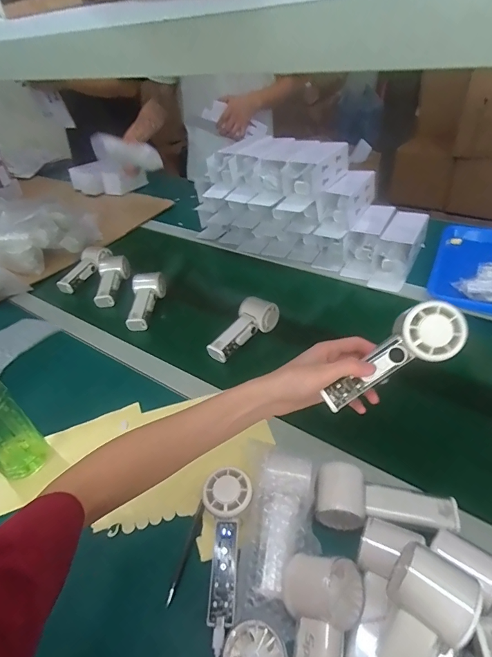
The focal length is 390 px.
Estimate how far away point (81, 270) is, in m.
0.94
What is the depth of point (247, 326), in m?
0.70
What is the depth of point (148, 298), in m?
0.81
